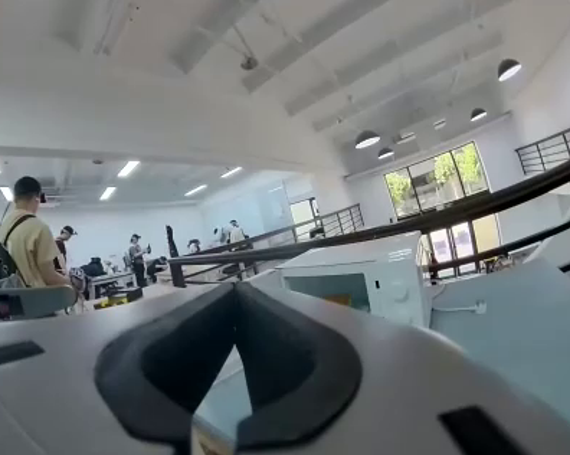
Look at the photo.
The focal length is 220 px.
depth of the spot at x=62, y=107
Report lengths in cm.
I'd estimate 119 cm.

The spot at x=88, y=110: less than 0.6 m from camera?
No

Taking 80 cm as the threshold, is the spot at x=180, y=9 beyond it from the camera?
Yes

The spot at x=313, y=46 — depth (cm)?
Estimated at 274 cm.

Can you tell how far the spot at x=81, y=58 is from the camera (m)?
About 1.26 m.

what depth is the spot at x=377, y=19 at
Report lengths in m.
2.48 m or so.

